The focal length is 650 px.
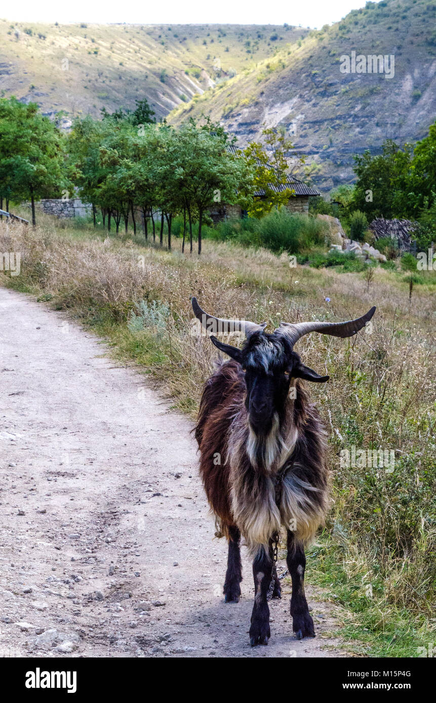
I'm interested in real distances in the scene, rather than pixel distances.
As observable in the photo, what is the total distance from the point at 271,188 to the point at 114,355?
3341 centimetres

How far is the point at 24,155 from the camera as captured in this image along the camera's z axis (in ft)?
88.9

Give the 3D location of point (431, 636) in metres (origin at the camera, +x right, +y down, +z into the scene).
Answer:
(1.22, 1.63, 3.70)

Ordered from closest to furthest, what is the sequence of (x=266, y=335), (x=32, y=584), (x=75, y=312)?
(x=266, y=335), (x=32, y=584), (x=75, y=312)

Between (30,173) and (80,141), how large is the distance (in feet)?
34.3

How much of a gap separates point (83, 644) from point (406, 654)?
1699mm

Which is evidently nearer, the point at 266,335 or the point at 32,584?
the point at 266,335

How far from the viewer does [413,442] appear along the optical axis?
5492 millimetres

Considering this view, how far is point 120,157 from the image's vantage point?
3156 cm

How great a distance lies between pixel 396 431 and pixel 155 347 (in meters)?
5.13

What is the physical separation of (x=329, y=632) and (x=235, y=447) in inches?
46.4

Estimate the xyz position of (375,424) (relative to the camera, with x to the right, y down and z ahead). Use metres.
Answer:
(1.35, 0.63, 5.56)

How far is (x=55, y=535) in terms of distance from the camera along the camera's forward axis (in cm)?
487

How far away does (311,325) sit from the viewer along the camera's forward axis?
11.9 ft

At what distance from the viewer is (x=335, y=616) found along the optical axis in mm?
3877

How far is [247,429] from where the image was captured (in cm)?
352

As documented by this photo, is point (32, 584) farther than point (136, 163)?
No

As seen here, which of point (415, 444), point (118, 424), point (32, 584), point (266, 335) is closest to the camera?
point (266, 335)

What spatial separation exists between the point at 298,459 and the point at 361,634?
3.44 feet

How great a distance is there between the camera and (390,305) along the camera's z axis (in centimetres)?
1800

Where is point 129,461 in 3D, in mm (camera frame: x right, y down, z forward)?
(-878, 1091, 6422)

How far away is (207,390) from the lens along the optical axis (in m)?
4.57
